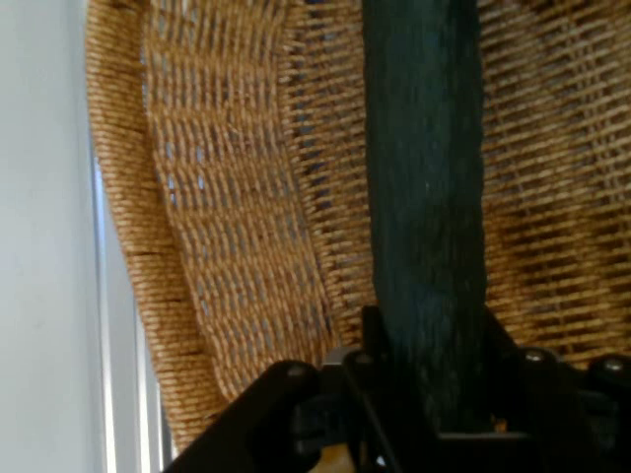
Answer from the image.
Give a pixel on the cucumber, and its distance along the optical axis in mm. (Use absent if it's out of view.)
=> (423, 196), 142 mm
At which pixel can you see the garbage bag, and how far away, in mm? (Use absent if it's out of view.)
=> absent
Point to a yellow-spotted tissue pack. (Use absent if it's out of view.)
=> absent
